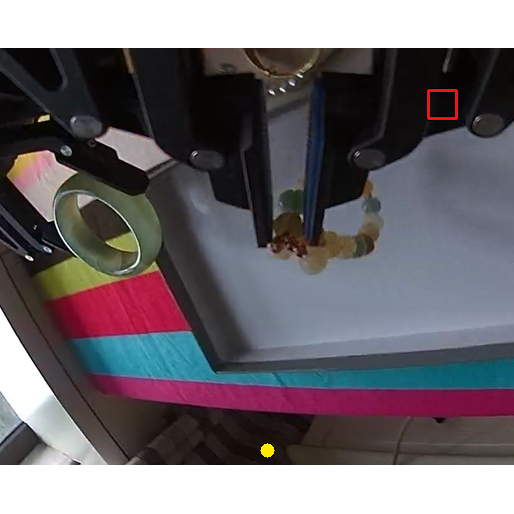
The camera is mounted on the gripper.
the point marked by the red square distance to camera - 7 cm
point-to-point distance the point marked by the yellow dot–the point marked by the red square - 76 cm
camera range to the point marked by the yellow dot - 70 cm
